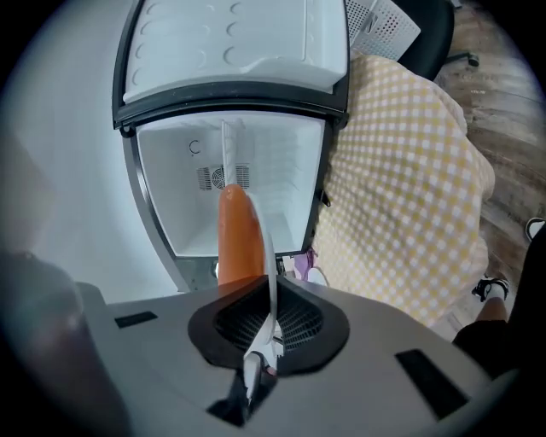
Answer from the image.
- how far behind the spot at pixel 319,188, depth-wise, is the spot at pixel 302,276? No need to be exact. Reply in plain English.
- The camera's distance to the spot at pixel 302,276 is greater than its distance to the spot at pixel 319,188 by 5 inches.
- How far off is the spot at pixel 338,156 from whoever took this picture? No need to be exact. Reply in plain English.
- The camera is separated from the spot at pixel 338,156 by 10 inches.
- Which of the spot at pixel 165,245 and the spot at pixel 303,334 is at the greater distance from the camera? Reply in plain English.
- Between the spot at pixel 165,245 and the spot at pixel 303,334, the one lying at greater depth is the spot at pixel 165,245.
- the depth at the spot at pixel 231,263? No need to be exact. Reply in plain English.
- The z-distance from the camera to the spot at pixel 231,263 is 4 inches.
